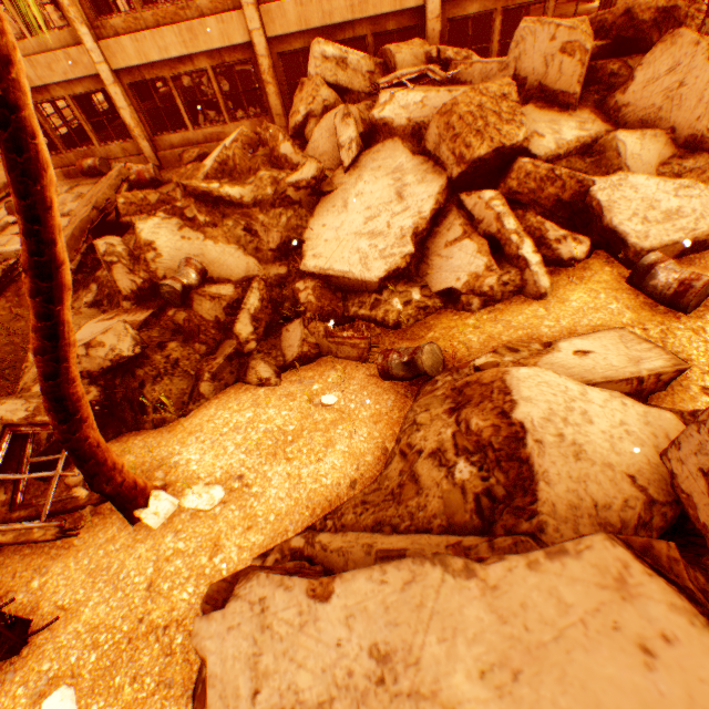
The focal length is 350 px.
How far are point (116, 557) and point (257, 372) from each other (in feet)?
10.3

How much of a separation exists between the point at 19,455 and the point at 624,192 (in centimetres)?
994

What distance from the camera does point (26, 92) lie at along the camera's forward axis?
88.7 inches

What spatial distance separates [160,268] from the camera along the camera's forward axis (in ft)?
23.2

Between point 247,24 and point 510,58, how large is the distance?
25.0 feet

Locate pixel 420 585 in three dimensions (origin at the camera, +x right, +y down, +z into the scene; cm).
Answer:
(37, 130, 200)

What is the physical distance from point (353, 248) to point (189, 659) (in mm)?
6278

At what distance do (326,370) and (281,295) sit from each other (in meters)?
2.19

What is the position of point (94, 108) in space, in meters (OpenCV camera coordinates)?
(-11.90, -11.29, 16.23)

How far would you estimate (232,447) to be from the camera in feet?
16.8

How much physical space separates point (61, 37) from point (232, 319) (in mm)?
11491

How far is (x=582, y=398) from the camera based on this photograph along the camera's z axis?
3.51m

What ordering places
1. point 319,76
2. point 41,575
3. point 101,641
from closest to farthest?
point 101,641 → point 41,575 → point 319,76

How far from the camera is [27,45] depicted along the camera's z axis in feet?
35.2

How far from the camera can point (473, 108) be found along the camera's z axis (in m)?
6.50

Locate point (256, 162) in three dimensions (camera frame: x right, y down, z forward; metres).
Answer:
(-2.40, -4.70, 8.66)

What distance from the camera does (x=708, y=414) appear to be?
2.38 meters

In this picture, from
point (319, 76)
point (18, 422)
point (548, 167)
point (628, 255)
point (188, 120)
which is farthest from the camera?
point (188, 120)

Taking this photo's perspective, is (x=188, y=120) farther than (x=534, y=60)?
Yes

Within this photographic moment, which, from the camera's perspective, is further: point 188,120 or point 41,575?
point 188,120

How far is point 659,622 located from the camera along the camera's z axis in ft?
4.95

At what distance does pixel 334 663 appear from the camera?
197 cm

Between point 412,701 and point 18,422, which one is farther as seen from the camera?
point 18,422
